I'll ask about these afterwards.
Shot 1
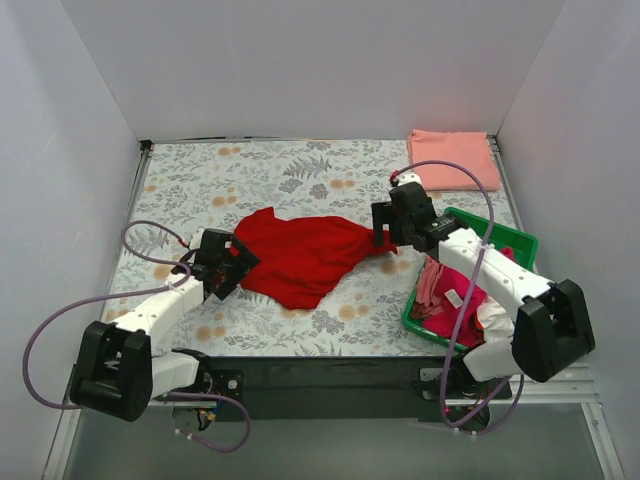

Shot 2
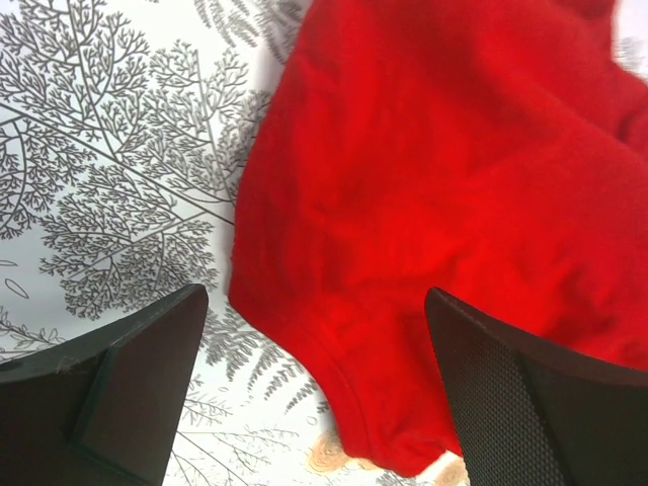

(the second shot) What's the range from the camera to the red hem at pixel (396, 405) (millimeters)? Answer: Its depth is about 223 mm.
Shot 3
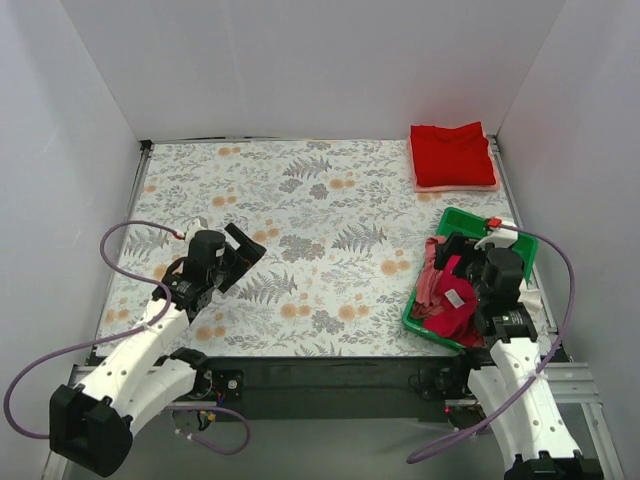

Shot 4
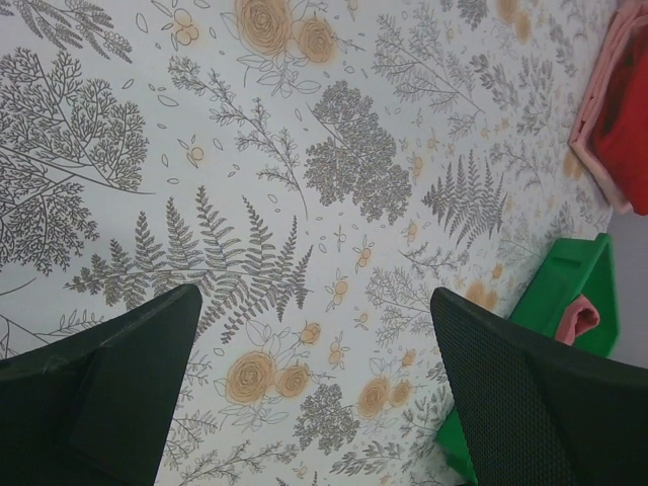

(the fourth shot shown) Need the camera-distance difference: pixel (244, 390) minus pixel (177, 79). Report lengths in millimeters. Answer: Roughly 67 mm.
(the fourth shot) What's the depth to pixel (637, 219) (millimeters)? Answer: That's 707 mm.
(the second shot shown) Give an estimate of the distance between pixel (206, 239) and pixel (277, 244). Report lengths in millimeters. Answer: About 27 mm, straight-line.
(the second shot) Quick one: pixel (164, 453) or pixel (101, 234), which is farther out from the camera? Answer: Pixel (101, 234) is deeper.
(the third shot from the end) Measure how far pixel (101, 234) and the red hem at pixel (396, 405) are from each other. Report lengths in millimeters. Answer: Close to 175 mm.
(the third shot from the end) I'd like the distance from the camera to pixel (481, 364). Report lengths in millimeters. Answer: Close to 98 mm.
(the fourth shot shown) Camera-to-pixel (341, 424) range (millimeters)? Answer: I'd say 356 mm.
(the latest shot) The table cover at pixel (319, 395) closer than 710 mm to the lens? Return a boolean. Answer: True
